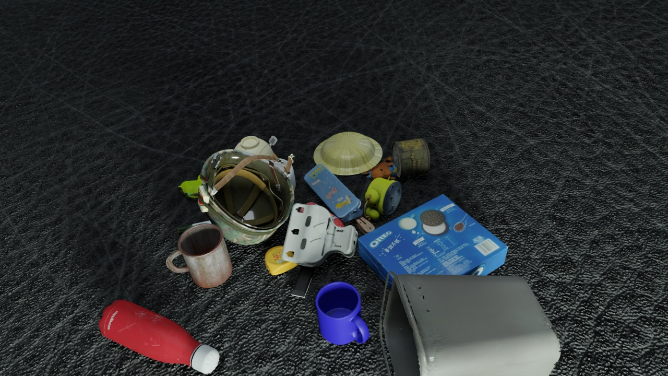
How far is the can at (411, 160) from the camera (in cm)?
118.8
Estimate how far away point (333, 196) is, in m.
1.103
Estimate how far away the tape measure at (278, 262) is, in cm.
101.0
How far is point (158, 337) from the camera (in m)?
0.828
